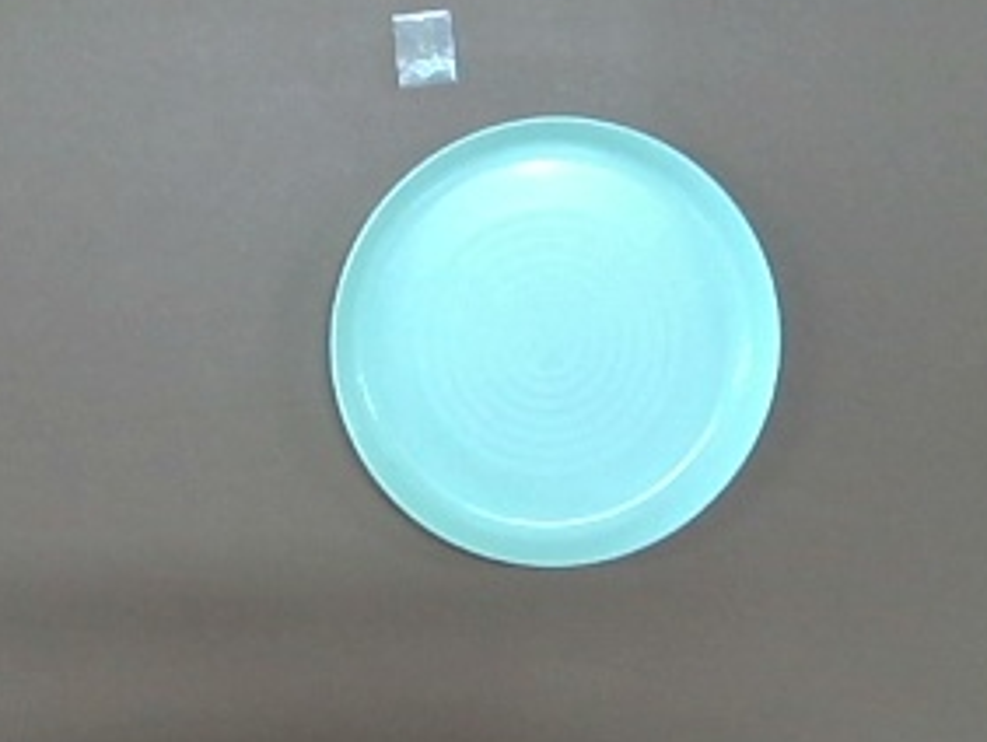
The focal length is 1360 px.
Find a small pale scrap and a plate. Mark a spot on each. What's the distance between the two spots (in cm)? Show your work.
Small pale scrap: at (425, 33), depth ≈ 55.7 cm
Plate: at (558, 302), depth ≈ 56.5 cm
Difference in the image plane ≈ 12.3 cm
Depth difference = 56.5 - 55.7 = 0.8 cm
Distance = √(difference in the image plane² + depth difference²) = √(12.3² + 0.8²) = 12.3 cm
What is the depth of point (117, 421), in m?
0.57
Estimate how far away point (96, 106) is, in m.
0.56
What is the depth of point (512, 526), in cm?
57.3
